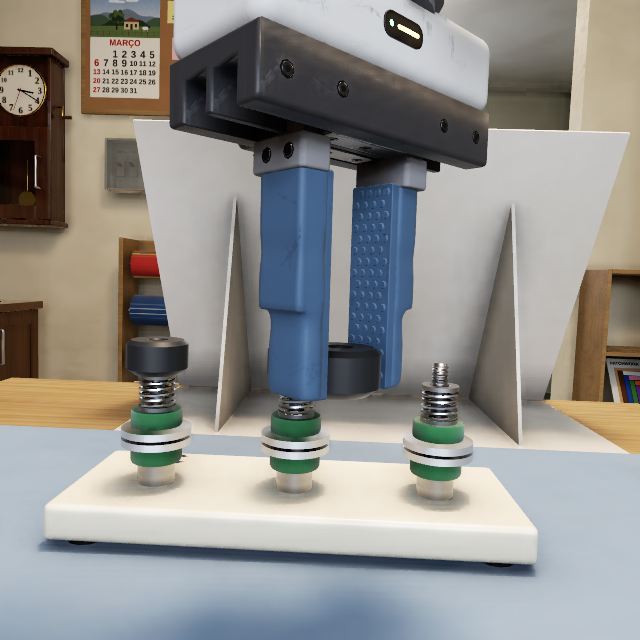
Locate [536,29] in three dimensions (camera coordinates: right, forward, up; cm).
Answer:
(141.8, 359.3, 190.3)

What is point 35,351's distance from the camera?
7.231 ft

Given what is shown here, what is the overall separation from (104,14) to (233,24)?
2.48 metres

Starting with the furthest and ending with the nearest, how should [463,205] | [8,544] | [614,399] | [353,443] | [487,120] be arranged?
[614,399] > [463,205] > [353,443] > [8,544] > [487,120]

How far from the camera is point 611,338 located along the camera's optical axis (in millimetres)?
2225

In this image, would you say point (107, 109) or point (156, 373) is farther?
point (107, 109)

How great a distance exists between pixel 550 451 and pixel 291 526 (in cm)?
25.5

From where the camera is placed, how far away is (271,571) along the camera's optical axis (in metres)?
0.23

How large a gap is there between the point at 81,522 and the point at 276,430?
9.5cm

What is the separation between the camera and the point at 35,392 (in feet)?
1.95

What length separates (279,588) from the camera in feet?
0.72

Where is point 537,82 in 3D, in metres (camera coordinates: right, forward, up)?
(1.798, 4.535, 1.963)

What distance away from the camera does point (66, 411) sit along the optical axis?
520 mm

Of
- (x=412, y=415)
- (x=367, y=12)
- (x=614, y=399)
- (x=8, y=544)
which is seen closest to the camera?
(x=367, y=12)

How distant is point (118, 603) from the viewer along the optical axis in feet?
0.68

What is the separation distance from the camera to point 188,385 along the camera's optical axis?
0.64m

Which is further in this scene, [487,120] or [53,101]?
[53,101]

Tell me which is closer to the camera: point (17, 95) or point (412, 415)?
point (412, 415)

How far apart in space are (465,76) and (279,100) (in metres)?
0.09

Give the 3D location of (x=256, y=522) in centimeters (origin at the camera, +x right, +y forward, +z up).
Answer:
(-2.8, 24.1, -8.9)

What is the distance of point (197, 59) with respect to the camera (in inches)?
6.19

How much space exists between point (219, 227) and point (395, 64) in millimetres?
372

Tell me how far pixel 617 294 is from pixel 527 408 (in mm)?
1906
